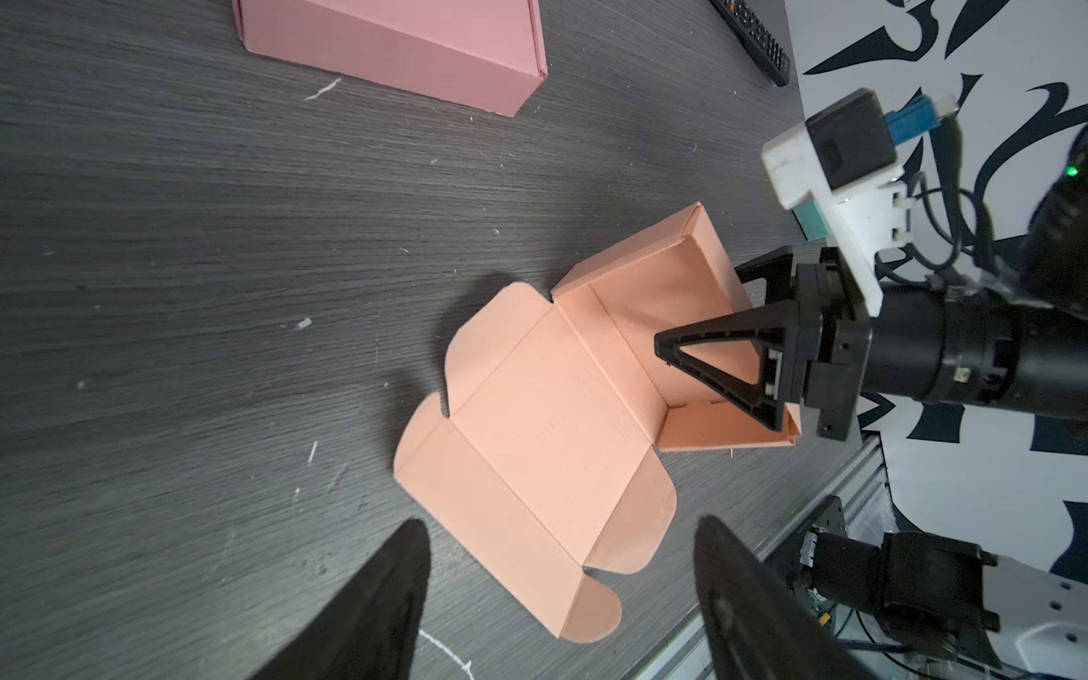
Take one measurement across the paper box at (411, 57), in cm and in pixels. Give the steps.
Actual size ~ 14.3 cm
Endpoints: (277, 57), (544, 57)
Size in pixels = 544 - 277 = 267 px
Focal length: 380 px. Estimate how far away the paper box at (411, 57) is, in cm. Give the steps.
Depth = focal length * actual size / size in pixels = 380 * 14.3 / 267 = 20.4 cm
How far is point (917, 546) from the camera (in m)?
0.355
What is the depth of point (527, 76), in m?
0.233
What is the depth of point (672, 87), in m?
0.393
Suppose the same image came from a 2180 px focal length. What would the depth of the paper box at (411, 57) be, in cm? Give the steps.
Depth = focal length * actual size / size in pixels = 2180 * 14.3 / 267 = 116.8 cm
